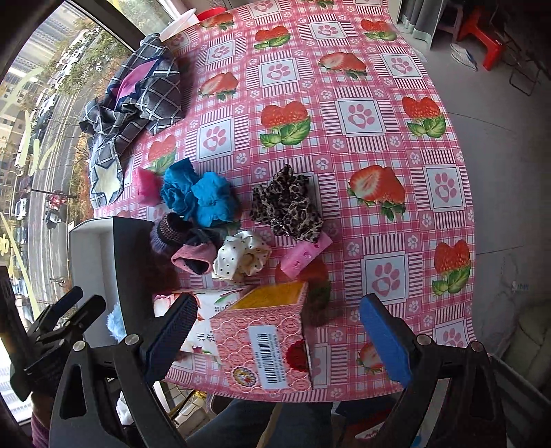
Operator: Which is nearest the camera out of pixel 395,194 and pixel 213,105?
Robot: Pixel 395,194.
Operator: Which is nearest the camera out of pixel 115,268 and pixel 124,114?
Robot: Pixel 115,268.
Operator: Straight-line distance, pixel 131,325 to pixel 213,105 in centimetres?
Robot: ~41.0cm.
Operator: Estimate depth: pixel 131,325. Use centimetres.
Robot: ~25.6cm.
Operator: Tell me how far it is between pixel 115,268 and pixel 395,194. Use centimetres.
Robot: ~42.9cm.
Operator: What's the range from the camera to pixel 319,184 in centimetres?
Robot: ~29.5cm.
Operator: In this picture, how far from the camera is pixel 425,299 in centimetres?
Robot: ~25.6cm.
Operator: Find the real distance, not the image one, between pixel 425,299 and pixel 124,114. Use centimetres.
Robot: ~65.1cm.
